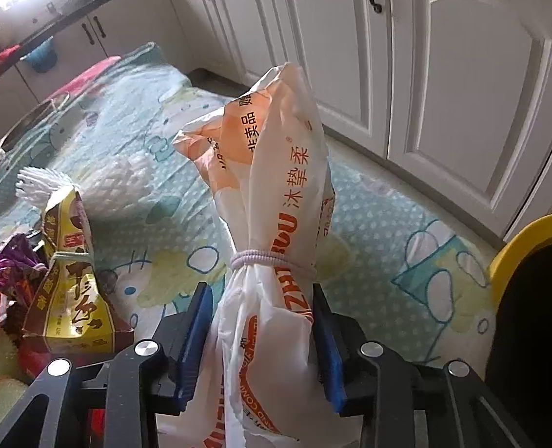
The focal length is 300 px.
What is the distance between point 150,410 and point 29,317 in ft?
0.32

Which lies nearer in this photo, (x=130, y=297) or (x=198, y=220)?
(x=130, y=297)

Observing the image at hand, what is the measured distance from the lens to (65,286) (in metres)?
0.13

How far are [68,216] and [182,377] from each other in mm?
143

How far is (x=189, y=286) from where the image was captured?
0.513 ft

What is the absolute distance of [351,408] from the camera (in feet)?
0.21

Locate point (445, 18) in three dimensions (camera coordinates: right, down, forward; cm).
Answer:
(31.3, -36.7, 37.9)

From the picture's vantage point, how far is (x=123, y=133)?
269 millimetres

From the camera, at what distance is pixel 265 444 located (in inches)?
2.45

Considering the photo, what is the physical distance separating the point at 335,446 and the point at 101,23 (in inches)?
63.02

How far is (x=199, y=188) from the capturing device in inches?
7.81

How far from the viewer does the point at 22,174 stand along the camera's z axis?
0.601 feet

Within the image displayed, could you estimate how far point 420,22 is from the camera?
42.9cm

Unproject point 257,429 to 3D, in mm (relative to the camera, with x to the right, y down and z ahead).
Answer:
(-4, 53, 63)

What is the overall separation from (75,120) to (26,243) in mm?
249

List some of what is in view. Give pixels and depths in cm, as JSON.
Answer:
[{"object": "yellow packet", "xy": [71, 303], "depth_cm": 12.1}]

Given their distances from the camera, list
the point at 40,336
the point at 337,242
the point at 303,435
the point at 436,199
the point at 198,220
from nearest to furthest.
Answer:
the point at 303,435, the point at 40,336, the point at 337,242, the point at 198,220, the point at 436,199

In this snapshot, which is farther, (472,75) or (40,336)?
(472,75)
